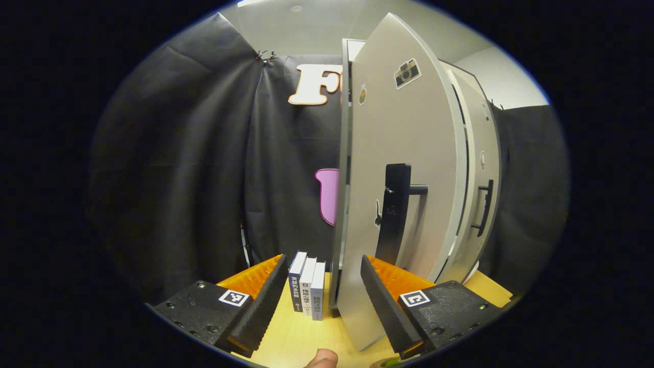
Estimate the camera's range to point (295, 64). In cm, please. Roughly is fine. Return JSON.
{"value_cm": 60}
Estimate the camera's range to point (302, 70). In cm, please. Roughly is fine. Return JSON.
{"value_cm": 59}
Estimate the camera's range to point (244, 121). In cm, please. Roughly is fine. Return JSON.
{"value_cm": 57}
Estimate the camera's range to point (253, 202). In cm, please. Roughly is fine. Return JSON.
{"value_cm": 64}
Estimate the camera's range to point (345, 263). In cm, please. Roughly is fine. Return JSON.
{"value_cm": 34}
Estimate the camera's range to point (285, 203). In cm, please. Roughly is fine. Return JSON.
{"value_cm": 67}
